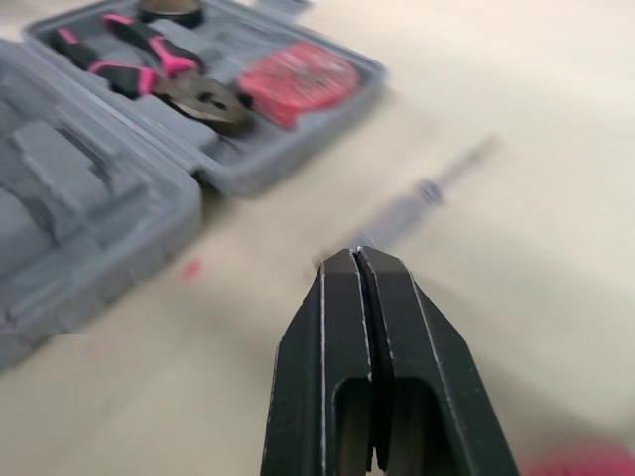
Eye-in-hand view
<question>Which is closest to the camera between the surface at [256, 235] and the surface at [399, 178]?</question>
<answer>surface at [256, 235]</answer>
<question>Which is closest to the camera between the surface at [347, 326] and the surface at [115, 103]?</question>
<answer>surface at [347, 326]</answer>
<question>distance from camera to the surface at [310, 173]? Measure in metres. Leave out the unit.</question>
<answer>0.191</answer>
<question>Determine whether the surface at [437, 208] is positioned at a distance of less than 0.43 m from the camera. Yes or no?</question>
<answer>Yes</answer>
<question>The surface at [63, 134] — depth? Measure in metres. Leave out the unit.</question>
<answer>0.192</answer>
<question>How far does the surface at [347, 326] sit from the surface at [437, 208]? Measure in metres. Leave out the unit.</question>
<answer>0.127</answer>
